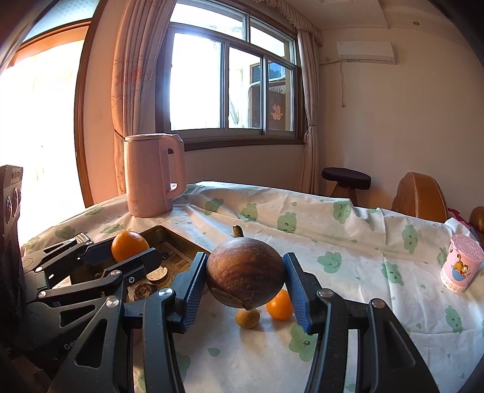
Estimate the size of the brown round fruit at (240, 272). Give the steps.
Actual size ≈ 4.5 cm
Opposite edges: (206, 265), (284, 281)
Size in the image = √((284 - 206)² + (281 - 265)²) = 80 px
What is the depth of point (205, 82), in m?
1.23
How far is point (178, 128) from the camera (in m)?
1.22
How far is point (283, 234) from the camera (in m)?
0.37
